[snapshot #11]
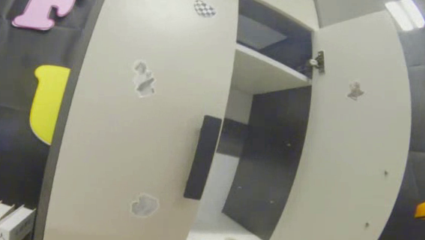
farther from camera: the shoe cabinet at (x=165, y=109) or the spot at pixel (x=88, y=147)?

The shoe cabinet at (x=165, y=109) is more distant.

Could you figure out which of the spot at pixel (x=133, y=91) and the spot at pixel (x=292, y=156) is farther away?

The spot at pixel (x=292, y=156), by depth.

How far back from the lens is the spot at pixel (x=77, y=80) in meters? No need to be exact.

That's 0.32 m.

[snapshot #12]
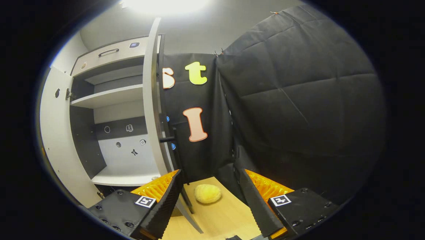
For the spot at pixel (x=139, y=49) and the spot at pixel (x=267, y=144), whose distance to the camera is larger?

The spot at pixel (x=267, y=144) lies farther out.

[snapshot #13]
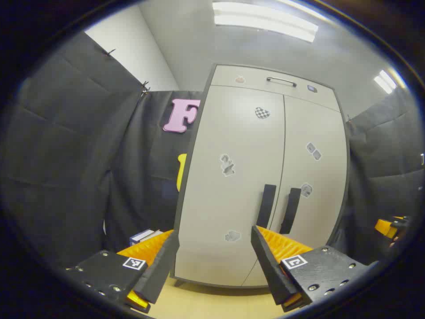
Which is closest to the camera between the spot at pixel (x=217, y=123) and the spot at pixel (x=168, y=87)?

The spot at pixel (x=217, y=123) is nearer the lens.

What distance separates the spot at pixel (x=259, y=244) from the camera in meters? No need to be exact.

Estimated at 0.11 m.

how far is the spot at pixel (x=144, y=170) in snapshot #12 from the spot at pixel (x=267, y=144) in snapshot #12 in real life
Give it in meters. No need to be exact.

My estimate is 0.31 m.

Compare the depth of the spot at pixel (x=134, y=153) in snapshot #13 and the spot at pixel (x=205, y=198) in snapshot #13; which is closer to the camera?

The nearer one is the spot at pixel (x=205, y=198) in snapshot #13.

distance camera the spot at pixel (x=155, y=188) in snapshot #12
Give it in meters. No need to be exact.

0.08 m from the camera.

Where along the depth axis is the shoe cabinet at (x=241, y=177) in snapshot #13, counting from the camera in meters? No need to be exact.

Around 0.37 m.

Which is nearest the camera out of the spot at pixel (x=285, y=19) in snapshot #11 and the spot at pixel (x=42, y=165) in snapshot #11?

The spot at pixel (x=285, y=19) in snapshot #11 is the nearer one.

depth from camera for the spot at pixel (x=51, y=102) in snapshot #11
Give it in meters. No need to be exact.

Approximately 0.67 m.

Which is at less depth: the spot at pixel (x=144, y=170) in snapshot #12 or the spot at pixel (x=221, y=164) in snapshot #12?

The spot at pixel (x=144, y=170) in snapshot #12, I think.

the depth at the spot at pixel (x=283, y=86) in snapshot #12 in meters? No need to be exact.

About 0.20 m from the camera.

